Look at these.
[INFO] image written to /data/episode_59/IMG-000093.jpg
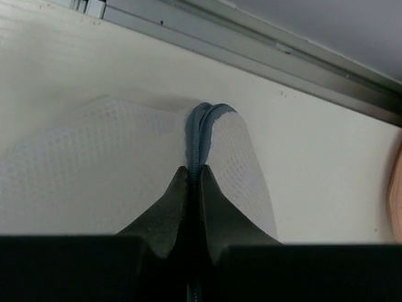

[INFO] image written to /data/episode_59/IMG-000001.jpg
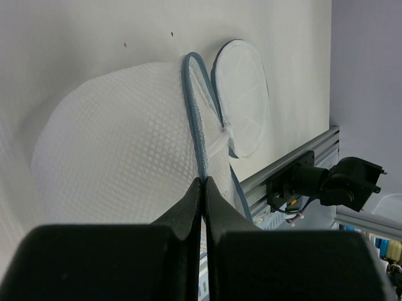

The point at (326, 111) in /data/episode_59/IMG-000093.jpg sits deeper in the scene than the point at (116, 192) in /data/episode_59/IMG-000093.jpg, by 79mm.
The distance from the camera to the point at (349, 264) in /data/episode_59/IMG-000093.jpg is 34mm.
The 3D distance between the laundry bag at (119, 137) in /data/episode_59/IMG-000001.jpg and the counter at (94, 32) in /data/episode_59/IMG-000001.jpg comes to 121mm.
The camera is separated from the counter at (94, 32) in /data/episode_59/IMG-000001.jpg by 212mm.
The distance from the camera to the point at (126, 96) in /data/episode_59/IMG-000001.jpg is 162mm.
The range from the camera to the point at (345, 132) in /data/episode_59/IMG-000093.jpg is 318mm.
